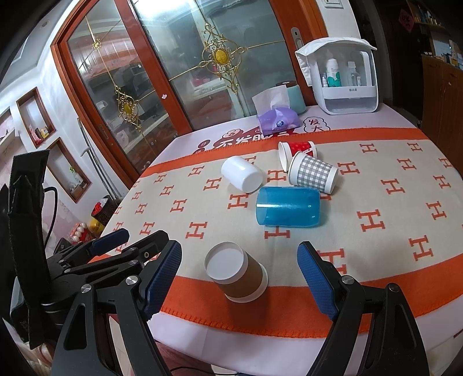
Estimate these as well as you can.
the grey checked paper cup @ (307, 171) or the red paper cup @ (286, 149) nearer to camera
the grey checked paper cup
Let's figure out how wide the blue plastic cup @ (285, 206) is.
7 cm
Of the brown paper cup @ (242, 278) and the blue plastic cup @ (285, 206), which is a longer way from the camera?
the blue plastic cup
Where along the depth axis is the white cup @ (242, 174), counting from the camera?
38 cm
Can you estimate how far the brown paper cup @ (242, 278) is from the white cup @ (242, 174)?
24 cm
